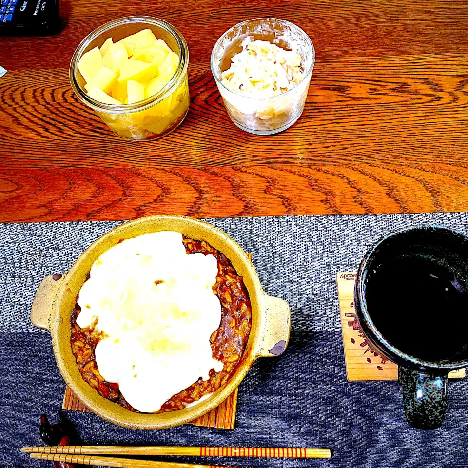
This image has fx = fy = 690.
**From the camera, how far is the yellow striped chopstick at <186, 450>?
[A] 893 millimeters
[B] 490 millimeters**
B

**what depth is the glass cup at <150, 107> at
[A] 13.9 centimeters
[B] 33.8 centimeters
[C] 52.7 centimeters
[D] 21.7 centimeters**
C

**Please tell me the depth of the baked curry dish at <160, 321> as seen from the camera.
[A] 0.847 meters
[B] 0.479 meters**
B

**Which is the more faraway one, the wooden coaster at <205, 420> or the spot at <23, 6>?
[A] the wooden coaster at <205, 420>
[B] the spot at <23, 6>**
B

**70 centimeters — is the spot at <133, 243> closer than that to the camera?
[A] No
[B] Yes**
B

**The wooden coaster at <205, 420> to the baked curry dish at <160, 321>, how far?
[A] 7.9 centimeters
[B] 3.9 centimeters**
A

